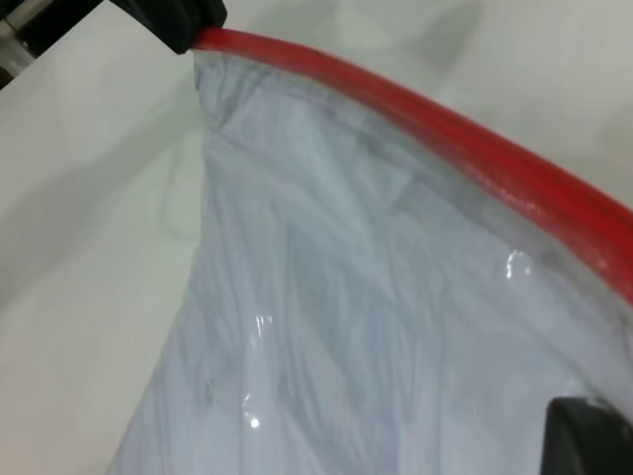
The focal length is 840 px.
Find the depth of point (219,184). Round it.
Around 46 centimeters
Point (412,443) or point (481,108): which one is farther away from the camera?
Point (481,108)
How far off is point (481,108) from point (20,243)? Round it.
Around 35 centimeters
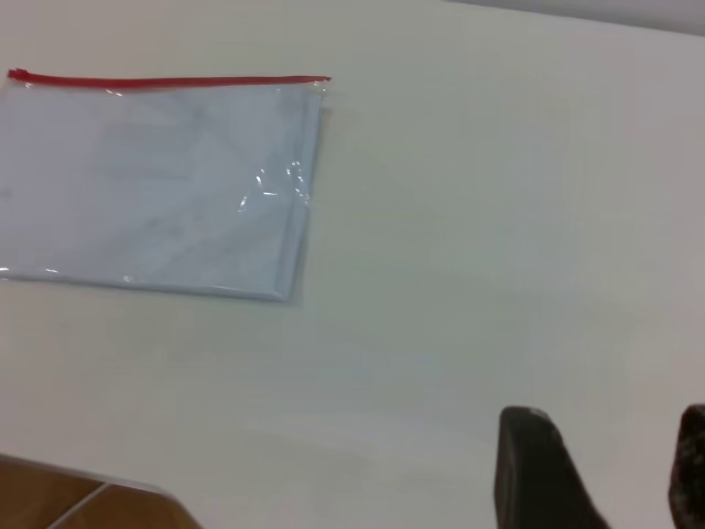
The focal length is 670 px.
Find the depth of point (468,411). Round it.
Around 49 centimeters
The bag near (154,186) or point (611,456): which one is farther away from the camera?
The bag near (154,186)
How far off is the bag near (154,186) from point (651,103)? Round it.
Around 47 centimeters
